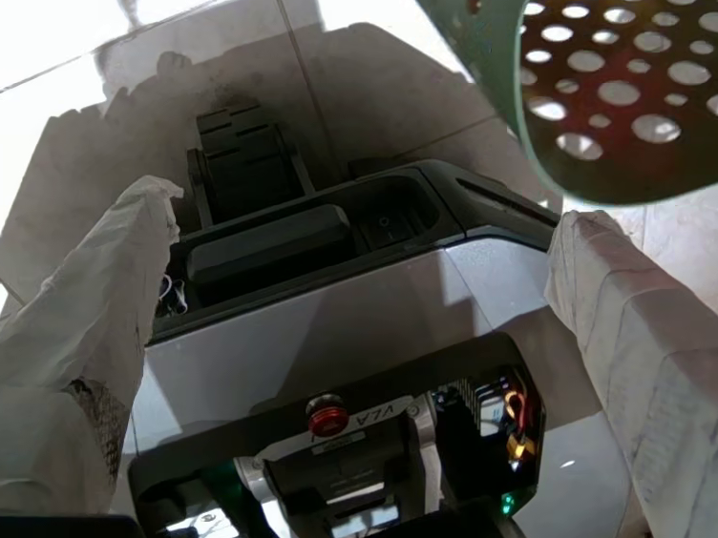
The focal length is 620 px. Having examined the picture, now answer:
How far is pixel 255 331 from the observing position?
367mm

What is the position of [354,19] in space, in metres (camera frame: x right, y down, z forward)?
(-0.005, -0.219, 0.536)

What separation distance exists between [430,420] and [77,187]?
1.264 feet

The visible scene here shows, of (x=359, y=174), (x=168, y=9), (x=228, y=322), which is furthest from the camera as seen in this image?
(x=359, y=174)

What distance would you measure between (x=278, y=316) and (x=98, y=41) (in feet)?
0.907

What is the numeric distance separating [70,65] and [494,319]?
0.374 m

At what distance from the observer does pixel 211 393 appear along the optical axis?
38.5 cm

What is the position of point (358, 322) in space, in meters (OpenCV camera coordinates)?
(-0.002, 0.033, 0.393)

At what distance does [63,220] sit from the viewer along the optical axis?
1.770 ft

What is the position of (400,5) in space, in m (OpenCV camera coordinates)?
(0.035, -0.235, 0.548)

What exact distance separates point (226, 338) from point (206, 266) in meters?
0.045

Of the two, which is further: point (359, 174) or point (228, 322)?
point (359, 174)

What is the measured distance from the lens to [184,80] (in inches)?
20.08

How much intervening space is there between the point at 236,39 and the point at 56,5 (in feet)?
0.460

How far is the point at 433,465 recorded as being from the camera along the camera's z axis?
62.0cm

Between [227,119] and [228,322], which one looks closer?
[228,322]

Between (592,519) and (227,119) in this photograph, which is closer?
(227,119)

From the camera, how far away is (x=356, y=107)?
58.8 cm

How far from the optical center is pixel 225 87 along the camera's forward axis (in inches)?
20.77

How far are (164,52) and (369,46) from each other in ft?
0.593

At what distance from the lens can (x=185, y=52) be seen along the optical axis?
1.628 feet

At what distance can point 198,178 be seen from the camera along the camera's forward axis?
0.477 meters

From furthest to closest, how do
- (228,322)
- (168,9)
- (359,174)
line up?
(359,174) → (168,9) → (228,322)
